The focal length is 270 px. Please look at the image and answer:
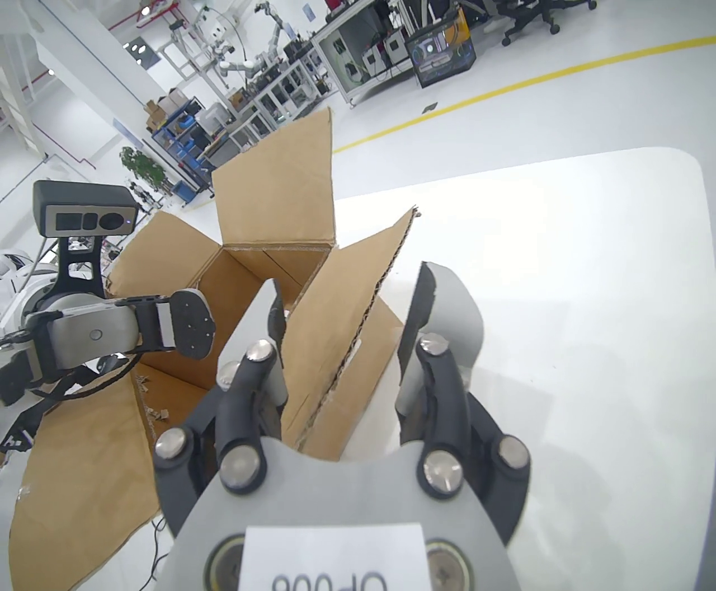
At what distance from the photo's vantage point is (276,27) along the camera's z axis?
4.159 meters

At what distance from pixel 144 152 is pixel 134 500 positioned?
255.15 inches

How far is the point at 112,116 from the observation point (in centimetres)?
427.4

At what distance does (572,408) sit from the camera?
0.675ft

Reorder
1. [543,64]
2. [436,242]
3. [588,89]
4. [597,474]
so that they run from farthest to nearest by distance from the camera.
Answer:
[543,64]
[588,89]
[436,242]
[597,474]

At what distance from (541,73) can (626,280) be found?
2.115m

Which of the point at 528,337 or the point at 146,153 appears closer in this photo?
the point at 528,337

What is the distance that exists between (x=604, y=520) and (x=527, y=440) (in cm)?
6.8

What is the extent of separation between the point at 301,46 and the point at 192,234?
5.211 m

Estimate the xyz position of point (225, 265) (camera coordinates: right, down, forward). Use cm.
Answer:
(-19.7, -3.2, 42.8)

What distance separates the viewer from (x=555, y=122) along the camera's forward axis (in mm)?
1266

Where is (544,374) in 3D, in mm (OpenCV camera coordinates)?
(176, 79, 231)

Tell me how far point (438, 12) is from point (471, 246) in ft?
9.913

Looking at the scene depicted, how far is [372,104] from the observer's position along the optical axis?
300.9 cm

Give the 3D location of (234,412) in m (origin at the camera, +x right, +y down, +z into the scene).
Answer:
(-0.028, 0.032, 0.066)

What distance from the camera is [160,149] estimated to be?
15.273 feet

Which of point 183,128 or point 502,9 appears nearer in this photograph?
point 502,9

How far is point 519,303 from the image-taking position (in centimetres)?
28.0

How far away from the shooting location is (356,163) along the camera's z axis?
234.0cm

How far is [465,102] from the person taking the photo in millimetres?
1880

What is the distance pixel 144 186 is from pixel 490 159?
6.703 metres

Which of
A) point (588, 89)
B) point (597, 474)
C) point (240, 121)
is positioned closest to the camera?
point (597, 474)

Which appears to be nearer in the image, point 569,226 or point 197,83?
point 569,226
